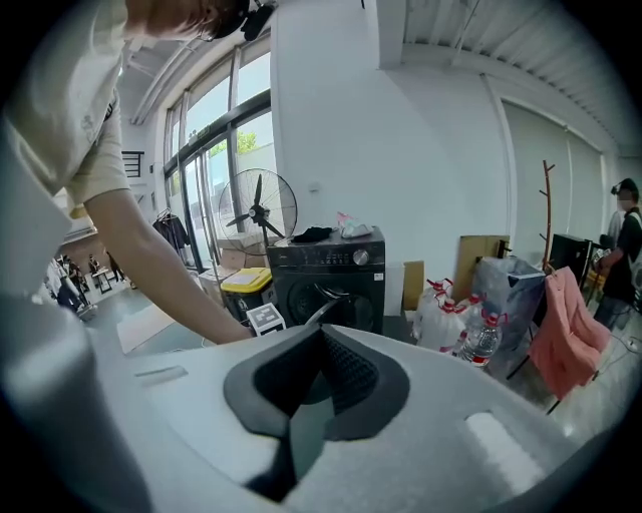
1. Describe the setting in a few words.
A large indoor room with white walls and tall windows
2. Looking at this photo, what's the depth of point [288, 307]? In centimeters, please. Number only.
83.5
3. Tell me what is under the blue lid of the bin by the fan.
The bin's lid is yellow, not blue.
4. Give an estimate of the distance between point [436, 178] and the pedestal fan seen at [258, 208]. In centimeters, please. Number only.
152.0
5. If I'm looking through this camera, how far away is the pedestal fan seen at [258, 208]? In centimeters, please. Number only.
121.9
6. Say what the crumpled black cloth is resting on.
The crumpled black cloth is on top of the washing machine.
